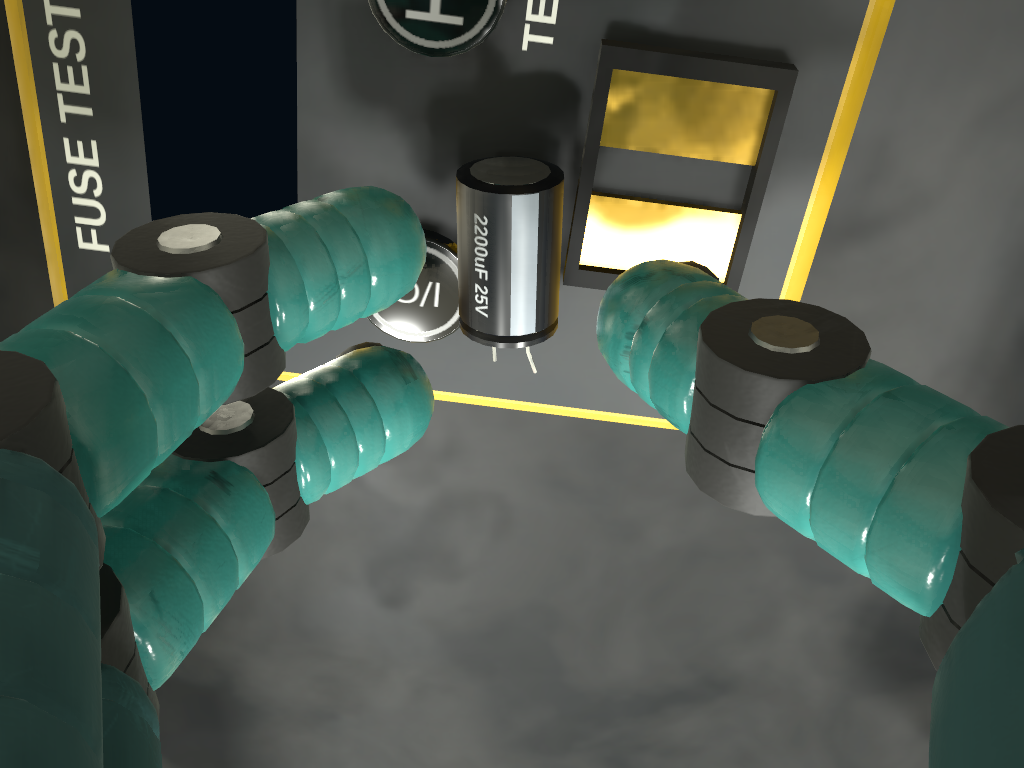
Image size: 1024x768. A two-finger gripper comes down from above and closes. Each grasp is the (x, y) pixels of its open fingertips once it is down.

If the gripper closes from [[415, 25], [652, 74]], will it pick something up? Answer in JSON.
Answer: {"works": false, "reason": "misses"}

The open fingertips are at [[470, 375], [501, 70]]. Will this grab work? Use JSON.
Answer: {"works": true}

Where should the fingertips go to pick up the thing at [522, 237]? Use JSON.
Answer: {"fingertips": [[387, 236], [636, 244]]}

